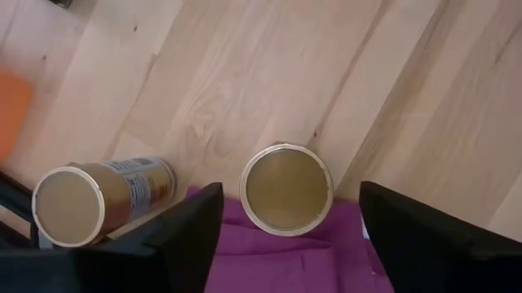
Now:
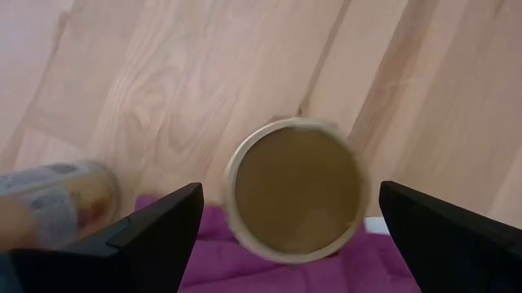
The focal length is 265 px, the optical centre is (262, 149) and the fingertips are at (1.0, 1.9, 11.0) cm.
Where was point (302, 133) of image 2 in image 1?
[292, 153]
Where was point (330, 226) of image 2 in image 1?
[305, 215]
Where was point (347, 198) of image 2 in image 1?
[317, 198]
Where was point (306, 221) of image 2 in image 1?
[290, 210]
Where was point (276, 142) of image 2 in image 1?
[275, 159]
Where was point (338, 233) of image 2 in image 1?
[311, 220]
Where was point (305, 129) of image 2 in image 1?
[294, 151]
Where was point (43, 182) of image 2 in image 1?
[134, 169]
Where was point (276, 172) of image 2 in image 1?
[273, 177]
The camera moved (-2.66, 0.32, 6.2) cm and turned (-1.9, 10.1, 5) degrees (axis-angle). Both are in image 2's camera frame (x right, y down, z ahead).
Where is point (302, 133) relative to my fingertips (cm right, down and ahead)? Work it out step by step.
Same point in image 1: (292, 153)
Lens distortion: small
Without the rotation = (292, 153) rotated by (1.9, -10.1, -5) degrees = (245, 144)
Parallax in x = 245 - 302 = -57 px
Pixels from centre = 245 - 262 = -17 px
Depth = (focal length * move right - pixels from centre * move ahead) / parallax = (265 * (-2.66) - (-17) * 6.2) / (-57) = (-704.9 - (-105.4)) / (-57) = -599.5 / (-57) = 10.5 cm
Right of the camera = (x - centre x) * depth / focal length = (302 - 262) * 10.5 / 265 = 1.6 cm
Down from the camera = (y - centre y) * depth / focal length = (133 - 149) * 10.5 / 265 = -0.6 cm
Offset = (right, down, depth) - fingertips = (1.6, -0.6, 10.5) - (1.0, 1.9, 11.0) = (0.6, -2.5, -0.5) cm
Is that point where the fingertips would close? no
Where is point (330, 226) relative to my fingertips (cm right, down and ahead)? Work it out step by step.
Same point in image 1: (305, 215)
Lens distortion: small
Without the rotation = (305, 215) rotated by (1.9, -10.1, -5) degrees = (263, 203)
Parallax in x = 263 - 330 = -67 px
Pixels from centre = 263 - 262 = 1 px
Depth = (focal length * move right - pixels from centre * move ahead) / parallax = (265 * (-2.66) - 1 * 6.2) / (-67) = (-704.9 - 6.2) / (-67) = -711.1 / (-67) = 10.6 cm
Right of the camera = (x - centre x) * depth / focal length = (330 - 262) * 10.6 / 265 = 2.7 cm
Down from the camera = (y - centre y) * depth / focal length = (226 - 149) * 10.6 / 265 = 3.1 cm
Offset = (right, down, depth) - fingertips = (2.7, 3.1, 10.6) - (1.0, 1.9, 11.0) = (1.7, 1.2, -0.4) cm
Is that point where the fingertips would close? maybe
